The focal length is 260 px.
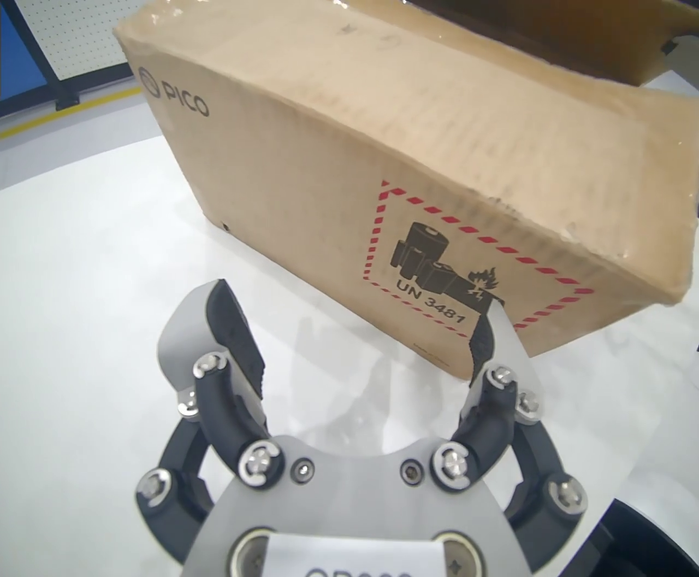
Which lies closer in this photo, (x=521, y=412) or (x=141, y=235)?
(x=521, y=412)

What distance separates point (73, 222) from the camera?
0.257 meters

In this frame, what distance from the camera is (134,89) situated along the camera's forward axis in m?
1.441

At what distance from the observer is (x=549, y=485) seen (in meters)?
0.064

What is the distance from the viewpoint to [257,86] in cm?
11.2

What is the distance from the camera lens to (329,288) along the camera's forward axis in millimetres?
229

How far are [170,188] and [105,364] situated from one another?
0.202m

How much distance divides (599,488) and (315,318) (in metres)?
0.272

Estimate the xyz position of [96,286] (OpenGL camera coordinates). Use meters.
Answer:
(-0.241, 0.002, -0.228)

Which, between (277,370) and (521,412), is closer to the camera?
(521,412)

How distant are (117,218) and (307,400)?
279 mm

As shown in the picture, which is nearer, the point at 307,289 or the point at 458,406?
the point at 458,406

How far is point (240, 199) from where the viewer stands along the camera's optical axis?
19.5 centimetres

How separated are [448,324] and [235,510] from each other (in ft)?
0.471

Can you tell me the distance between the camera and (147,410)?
18.6 cm

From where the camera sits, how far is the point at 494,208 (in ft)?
0.310

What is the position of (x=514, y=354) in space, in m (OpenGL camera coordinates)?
(0.056, -0.024, -0.092)
